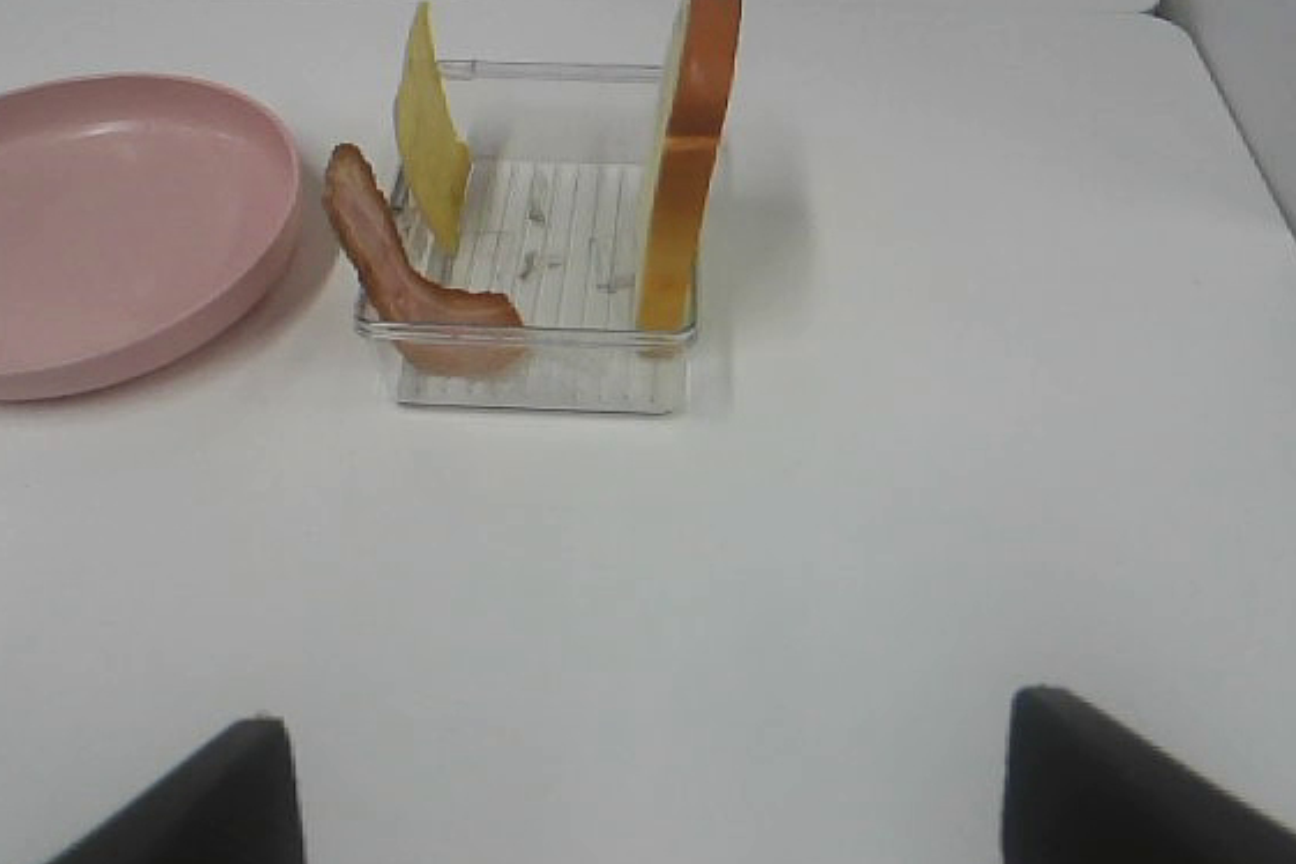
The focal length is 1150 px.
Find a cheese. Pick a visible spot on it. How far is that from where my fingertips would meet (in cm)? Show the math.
Where the fingertips would meet: pixel (637, 783), depth ≈ 12.0 cm
Cheese: pixel (433, 153), depth ≈ 52.5 cm
Forward = object depth - fingertip depth = 52.5 - 12.0 = 40.5 cm
Right of the fingertips ≈ -9.2 cm
Down from the fingertips ≈ -18.1 cm
Total distance = sqrt(forward^2 + right^2 + down^2) = sqrt(40.5^2 + (-9.2)^2 + (-18.1)^2) = 45.3 cm
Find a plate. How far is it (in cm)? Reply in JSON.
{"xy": [93, 225], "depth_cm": 54.3}
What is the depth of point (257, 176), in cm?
55.7
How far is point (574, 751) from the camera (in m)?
0.38
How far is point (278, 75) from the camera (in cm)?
63.1
